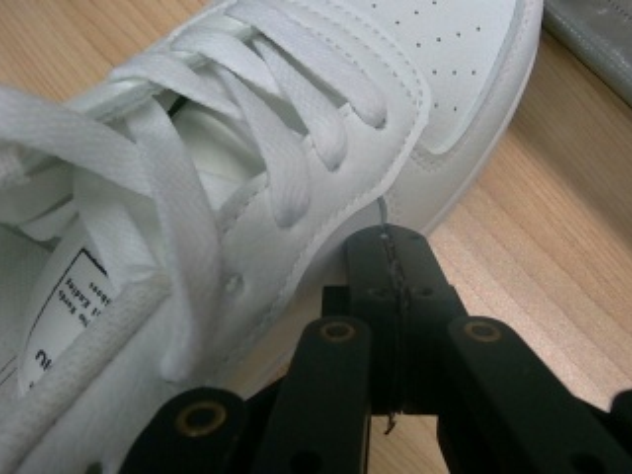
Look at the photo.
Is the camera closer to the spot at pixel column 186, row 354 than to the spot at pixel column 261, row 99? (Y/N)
Y
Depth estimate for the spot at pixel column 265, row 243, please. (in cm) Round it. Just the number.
9
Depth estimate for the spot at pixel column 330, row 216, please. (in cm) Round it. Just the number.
10
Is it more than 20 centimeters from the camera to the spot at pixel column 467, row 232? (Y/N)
N
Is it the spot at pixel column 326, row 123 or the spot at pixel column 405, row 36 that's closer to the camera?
spot at pixel column 326, row 123
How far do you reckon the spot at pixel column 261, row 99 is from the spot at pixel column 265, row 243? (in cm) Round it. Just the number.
4
